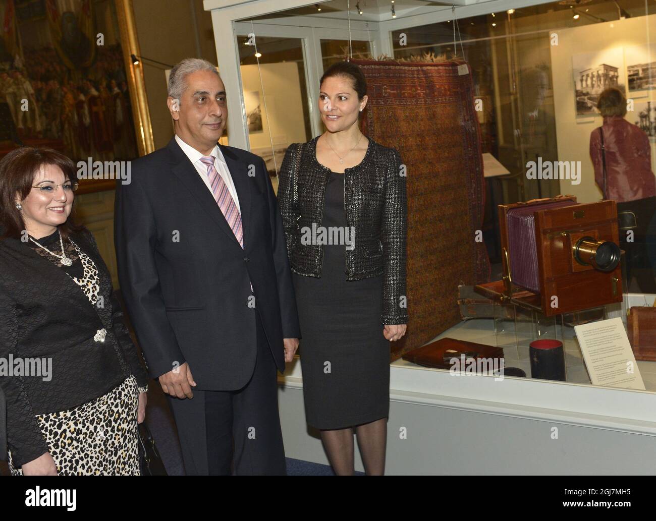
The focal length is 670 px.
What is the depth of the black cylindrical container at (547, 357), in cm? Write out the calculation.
Edges: (547, 339), (547, 380)
Real size: about 21.0 cm
Apparent size = 380 - 339 = 41 px
Distance from the camera = focal length * real size / apparent size = 670 * 21.0 / 41 = 343.2 cm
